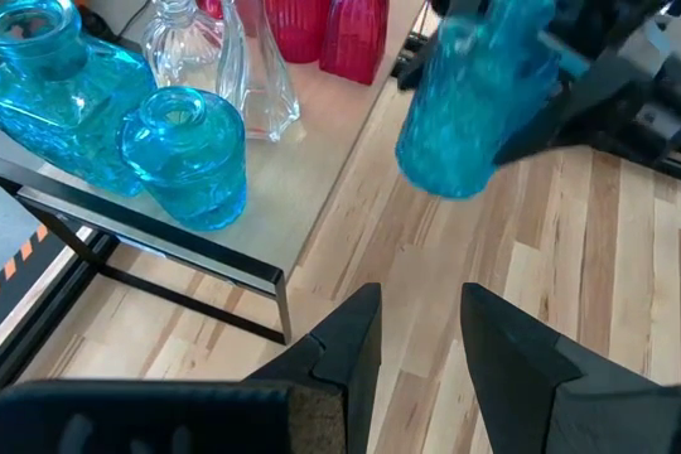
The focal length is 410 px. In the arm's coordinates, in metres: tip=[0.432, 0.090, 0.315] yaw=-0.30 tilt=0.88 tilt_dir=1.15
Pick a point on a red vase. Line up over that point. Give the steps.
Red vase: pixel (352, 54)
Spot straight below the gripper: (354, 419)
Gap right in the image ≈ -0.023 m
Gap up in the image ≈ 0.278 m
Image right, in the arm's axes = (cos(yaw), sin(yaw)) = (cos(-0.30), sin(-0.30)) = (0.955, -0.296)
Image up, in the arm's axes = (-sin(yaw), cos(yaw)) = (0.296, 0.955)
Move = gap right × image right + gap up × image up = -0.023 × (0.955, -0.296) + 0.278 × (0.296, 0.955) = (0.060, 0.272) m
Goal = tip + move = (0.432, 0.090) + (0.060, 0.272) = (0.492, 0.362) m
Distance to move = √(0.060² + 0.272²) = 0.279 m
Lined up to begin with (within 0.02 m)? 0.279 ≥ 0.02, so no
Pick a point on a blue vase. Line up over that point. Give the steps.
Blue vase: pixel (183, 128)
Spot straight below the gripper: (354, 419)
Gap right in the image ≈ -0.114 m
Gap up in the image ≈ 0.125 m
Image right, in the arm's axes = (cos(yaw), sin(yaw)) = (cos(-0.30), sin(-0.30)) = (0.955, -0.296)
Image up, in the arm's axes = (-sin(yaw), cos(yaw)) = (0.296, 0.955)
Move = gap right × image right + gap up × image up = -0.114 × (0.955, -0.296) + 0.125 × (0.296, 0.955) = (-0.072, 0.153) m
Goal = tip + move = (0.432, 0.090) + (-0.072, 0.153) = (0.360, 0.243) m
Distance to move = √((-0.072)² + 0.153²) = 0.169 m
Lined up to begin with (within 0.02 m)? 0.169 ≥ 0.02, so no
